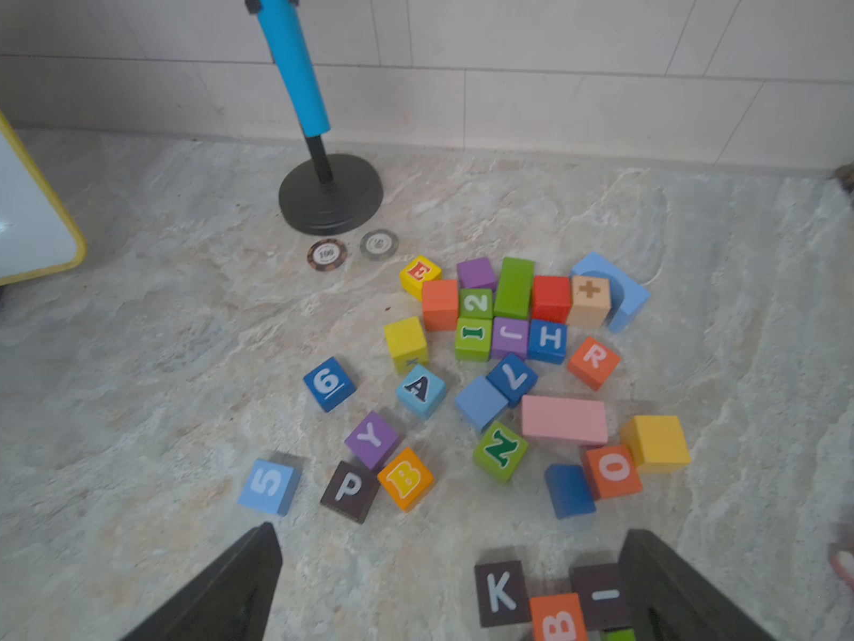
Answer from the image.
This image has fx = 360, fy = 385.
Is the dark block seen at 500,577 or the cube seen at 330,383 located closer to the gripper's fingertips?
the dark block

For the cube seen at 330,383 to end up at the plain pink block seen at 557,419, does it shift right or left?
right

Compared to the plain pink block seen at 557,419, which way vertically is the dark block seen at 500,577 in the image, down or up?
down

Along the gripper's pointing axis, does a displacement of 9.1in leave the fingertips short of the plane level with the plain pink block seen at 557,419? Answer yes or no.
no

